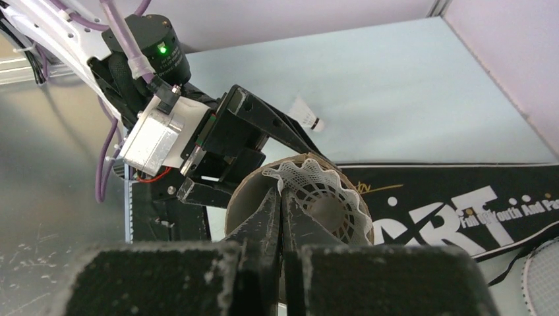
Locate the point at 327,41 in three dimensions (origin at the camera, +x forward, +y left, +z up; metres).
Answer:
(0.713, -0.114, 0.294)

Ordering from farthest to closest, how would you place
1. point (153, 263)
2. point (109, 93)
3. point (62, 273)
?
point (62, 273), point (109, 93), point (153, 263)

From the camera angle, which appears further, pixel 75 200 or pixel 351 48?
pixel 351 48

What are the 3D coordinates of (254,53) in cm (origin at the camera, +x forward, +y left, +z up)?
(68.3, 6.7, 25.3)

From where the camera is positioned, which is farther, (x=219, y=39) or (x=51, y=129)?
(x=219, y=39)

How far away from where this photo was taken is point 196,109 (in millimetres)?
226

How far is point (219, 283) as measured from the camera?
0.031m

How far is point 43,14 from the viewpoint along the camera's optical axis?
12.18 inches

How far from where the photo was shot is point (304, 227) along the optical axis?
0.295ft

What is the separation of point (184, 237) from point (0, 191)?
1.118 ft

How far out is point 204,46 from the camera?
0.723 meters

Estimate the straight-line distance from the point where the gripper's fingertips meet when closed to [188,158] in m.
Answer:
0.122

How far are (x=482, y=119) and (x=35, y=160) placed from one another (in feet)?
2.988

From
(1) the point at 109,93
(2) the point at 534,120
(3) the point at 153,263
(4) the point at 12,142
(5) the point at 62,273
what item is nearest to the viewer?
(3) the point at 153,263

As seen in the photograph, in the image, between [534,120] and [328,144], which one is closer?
[328,144]

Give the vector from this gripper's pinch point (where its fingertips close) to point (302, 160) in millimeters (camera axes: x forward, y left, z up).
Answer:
(-17, -11, 17)

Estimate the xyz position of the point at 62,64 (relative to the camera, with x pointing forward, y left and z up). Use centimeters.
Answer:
(64.2, 50.3, 21.6)

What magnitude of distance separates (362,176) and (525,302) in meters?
0.315

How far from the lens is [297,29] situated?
2.441ft

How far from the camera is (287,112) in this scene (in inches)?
23.75

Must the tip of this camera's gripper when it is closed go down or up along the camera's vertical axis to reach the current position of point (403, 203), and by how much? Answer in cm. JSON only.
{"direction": "down", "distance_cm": 6.2}

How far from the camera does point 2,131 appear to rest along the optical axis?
553 millimetres

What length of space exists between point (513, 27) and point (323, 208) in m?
0.756

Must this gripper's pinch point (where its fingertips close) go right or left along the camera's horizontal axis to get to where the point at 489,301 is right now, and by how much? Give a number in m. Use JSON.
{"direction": "right", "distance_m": 0.023}

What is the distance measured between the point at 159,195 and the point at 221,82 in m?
0.284

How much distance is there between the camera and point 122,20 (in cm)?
17.4

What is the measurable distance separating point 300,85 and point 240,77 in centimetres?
13.9
